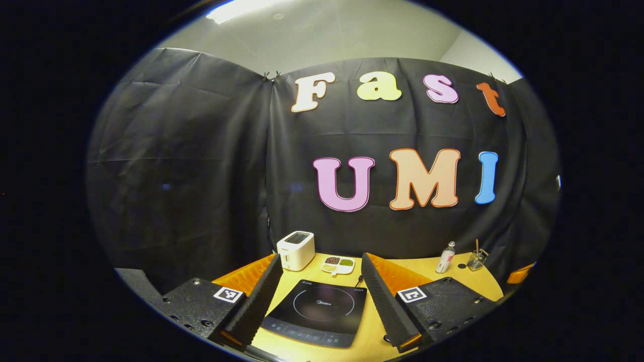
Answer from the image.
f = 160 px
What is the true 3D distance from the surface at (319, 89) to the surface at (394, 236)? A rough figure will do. 97cm
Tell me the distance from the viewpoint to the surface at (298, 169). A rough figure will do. 84cm
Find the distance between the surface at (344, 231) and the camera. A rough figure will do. 76cm
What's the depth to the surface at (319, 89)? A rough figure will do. 78cm
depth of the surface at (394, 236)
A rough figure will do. 66cm
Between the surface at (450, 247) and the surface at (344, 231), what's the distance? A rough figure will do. 52cm
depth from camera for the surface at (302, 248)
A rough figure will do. 65cm
